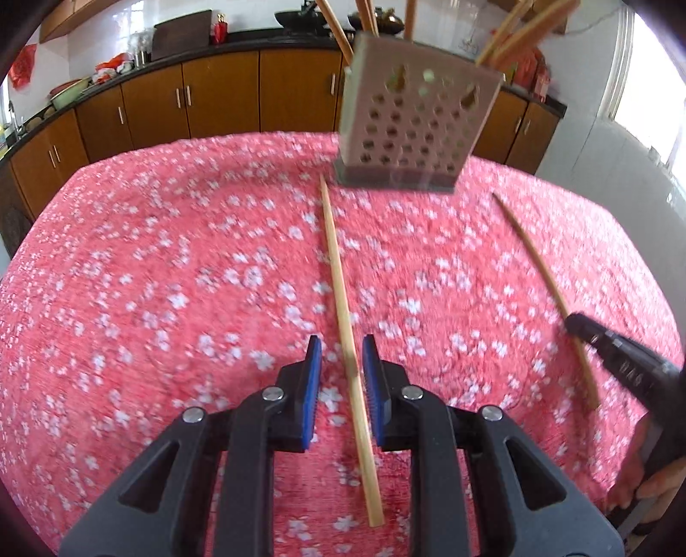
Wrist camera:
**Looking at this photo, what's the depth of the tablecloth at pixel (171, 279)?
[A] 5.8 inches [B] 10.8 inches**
A

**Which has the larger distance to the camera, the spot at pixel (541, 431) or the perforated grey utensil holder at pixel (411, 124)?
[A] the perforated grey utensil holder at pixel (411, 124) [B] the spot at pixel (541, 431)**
A

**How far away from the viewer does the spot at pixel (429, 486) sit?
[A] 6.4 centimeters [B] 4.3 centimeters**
B

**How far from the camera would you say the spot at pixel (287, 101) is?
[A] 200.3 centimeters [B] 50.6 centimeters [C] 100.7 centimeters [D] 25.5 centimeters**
C

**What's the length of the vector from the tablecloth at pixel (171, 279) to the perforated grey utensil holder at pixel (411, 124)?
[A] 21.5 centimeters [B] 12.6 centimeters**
A

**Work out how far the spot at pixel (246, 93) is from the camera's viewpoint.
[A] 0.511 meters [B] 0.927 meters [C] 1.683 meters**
B

